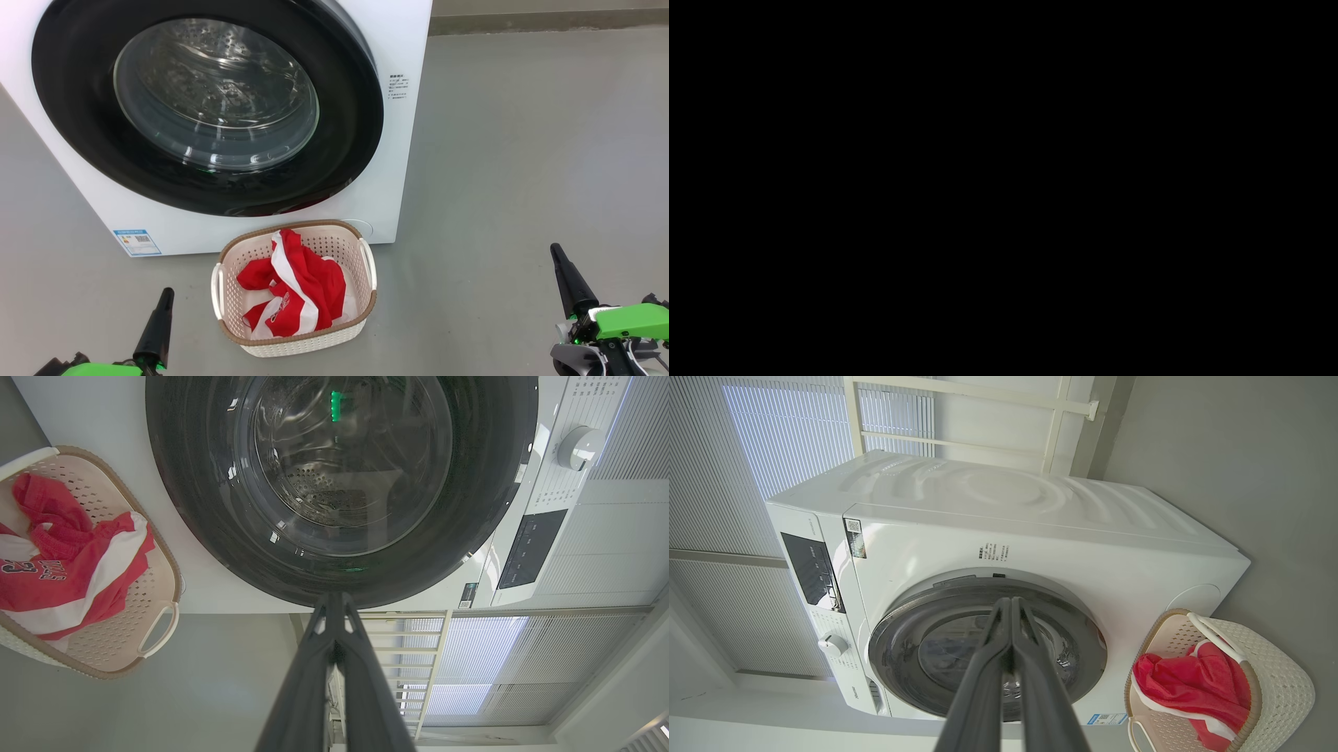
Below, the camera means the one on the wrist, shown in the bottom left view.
[request] depth of the control panel at pixel column 527, row 548
Answer in cm. Use a full sentence.
[reply] The camera sees the control panel at pixel column 527, row 548 at a depth of 46.4cm.
[request] Find the distance between the spot at column 574, row 447 and the camera. Answer in cm. Use a full sentence.
[reply] From the look of it, the spot at column 574, row 447 is 35.7cm from the camera.
[request] Checking: how far is the spot at column 534, row 416 from my camera right now? Answer in cm. Use a full sentence.
[reply] From where the picture was taken, the spot at column 534, row 416 is about 28.6cm away.
